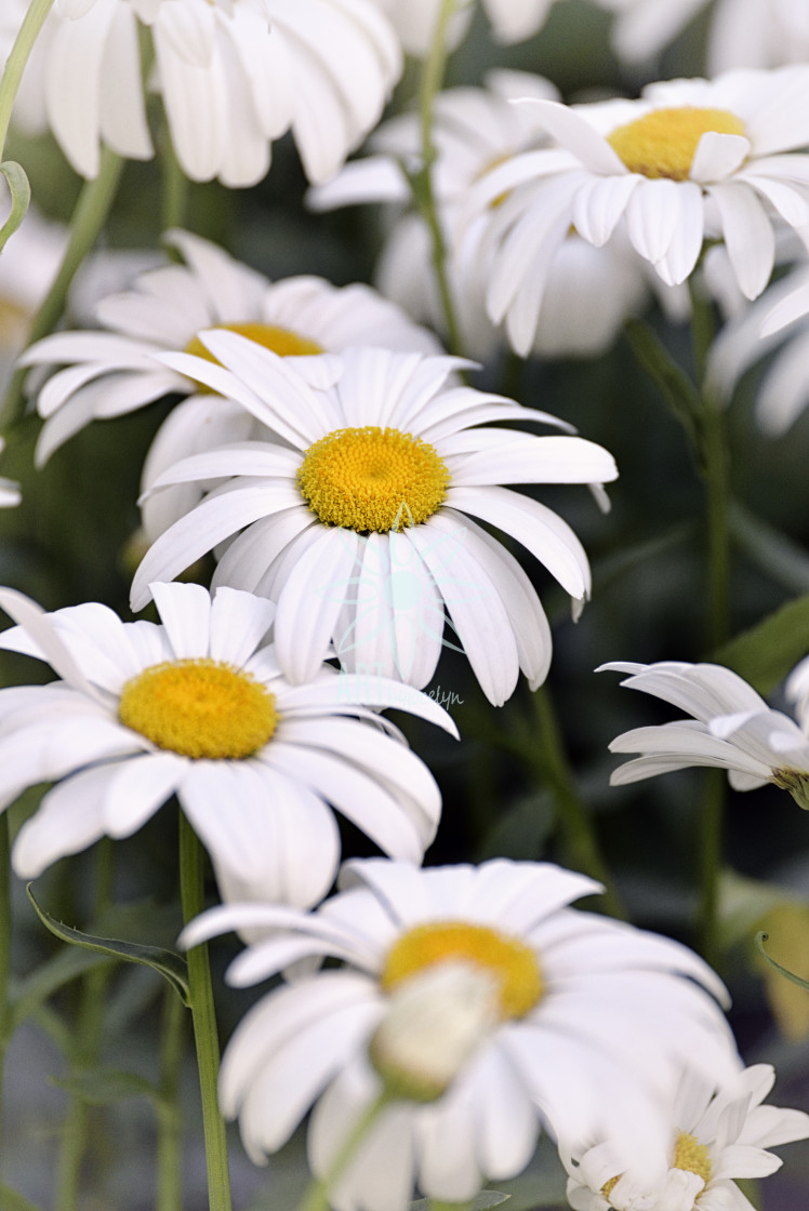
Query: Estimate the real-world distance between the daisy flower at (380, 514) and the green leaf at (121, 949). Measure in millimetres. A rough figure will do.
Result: Roughly 80 mm in a straight line.
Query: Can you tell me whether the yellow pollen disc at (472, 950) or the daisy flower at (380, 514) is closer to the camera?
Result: It looks like the yellow pollen disc is nearer.
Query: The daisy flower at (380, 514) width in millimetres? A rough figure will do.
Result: Looks like 68 mm.
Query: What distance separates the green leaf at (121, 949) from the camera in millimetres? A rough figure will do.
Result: That's 264 mm.
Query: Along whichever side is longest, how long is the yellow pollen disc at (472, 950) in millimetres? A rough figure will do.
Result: Around 19 mm long.
